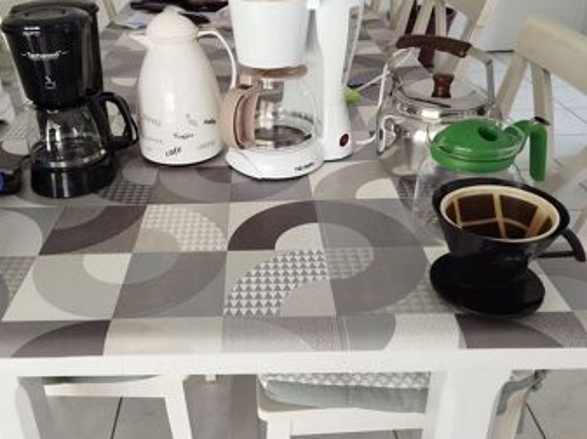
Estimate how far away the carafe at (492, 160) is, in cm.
75.2
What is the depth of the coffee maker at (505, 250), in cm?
66.3
